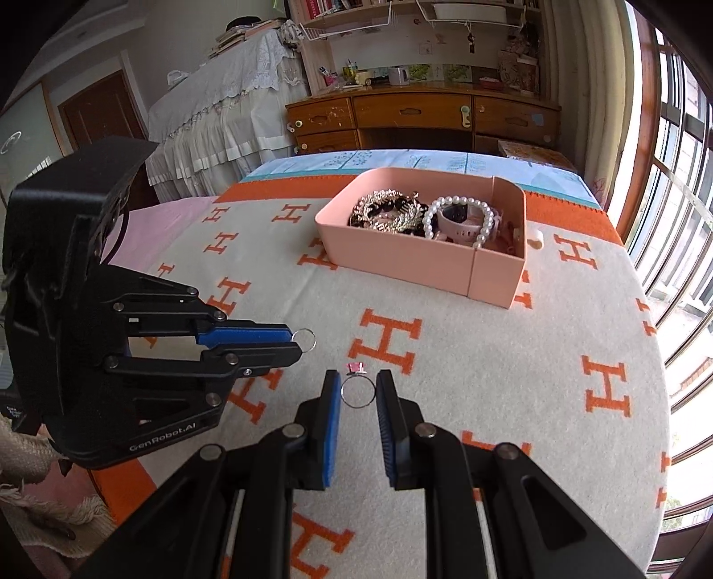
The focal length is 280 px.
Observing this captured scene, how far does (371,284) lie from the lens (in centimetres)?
22.9

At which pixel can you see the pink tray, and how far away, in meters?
[401,263], 0.211 meters

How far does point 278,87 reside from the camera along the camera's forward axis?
1.004 m

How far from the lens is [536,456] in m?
0.117

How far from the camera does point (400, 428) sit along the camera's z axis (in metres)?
0.080

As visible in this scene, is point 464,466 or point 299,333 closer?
point 464,466

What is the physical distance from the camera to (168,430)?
78 mm

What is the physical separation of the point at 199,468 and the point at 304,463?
32mm

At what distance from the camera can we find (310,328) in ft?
0.690

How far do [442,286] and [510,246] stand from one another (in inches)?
3.22

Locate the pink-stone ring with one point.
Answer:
[358,389]

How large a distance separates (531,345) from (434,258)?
96 millimetres

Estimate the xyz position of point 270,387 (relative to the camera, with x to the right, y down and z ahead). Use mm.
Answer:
(-62, 58, 182)

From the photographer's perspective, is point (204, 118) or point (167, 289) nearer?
point (167, 289)

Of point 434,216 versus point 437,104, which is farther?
point 437,104

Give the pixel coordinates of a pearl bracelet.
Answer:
(459,218)

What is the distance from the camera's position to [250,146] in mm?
1141

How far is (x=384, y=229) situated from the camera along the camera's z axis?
0.838 ft

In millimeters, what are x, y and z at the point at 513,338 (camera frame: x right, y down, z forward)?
(111, 23, 170)

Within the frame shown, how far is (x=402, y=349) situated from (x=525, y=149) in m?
0.866
